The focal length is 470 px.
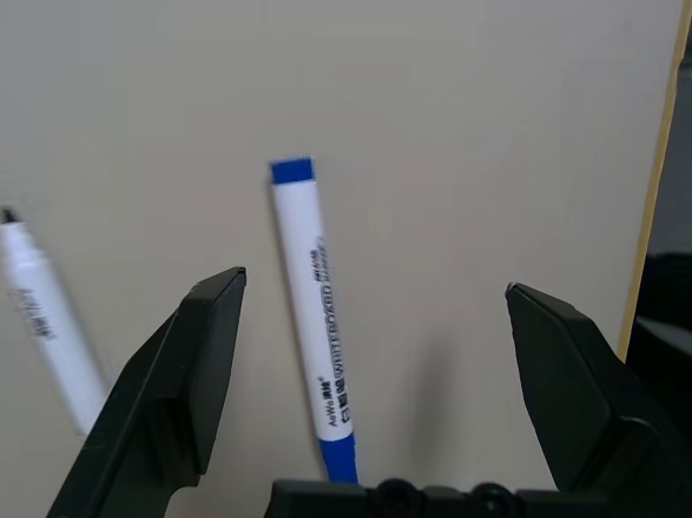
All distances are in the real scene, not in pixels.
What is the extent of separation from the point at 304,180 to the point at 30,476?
16.8cm

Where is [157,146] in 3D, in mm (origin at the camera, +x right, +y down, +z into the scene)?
(-68, -40, 165)

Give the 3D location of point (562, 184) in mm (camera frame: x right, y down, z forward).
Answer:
(81, -28, 175)

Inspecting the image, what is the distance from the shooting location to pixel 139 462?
0.069 m

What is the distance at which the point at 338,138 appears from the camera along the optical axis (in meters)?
0.168

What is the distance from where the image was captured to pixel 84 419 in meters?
0.177

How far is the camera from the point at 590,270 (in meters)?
0.181

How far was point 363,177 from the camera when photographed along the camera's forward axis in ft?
0.559

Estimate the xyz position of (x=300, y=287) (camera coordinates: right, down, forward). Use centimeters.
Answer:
(-1.7, 1.1, 16.9)

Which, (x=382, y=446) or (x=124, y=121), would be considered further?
(x=382, y=446)

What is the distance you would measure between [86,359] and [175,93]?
105 millimetres

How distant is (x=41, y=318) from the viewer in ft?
0.532

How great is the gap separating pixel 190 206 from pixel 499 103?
0.387 feet

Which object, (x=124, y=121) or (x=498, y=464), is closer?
(x=124, y=121)

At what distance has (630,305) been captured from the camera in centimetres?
18.6

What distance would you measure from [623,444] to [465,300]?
100 mm

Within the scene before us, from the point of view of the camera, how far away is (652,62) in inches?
6.68

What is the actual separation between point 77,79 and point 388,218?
120 millimetres

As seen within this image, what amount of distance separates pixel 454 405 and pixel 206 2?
0.176 metres

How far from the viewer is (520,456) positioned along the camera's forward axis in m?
0.194

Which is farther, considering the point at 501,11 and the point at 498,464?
the point at 498,464
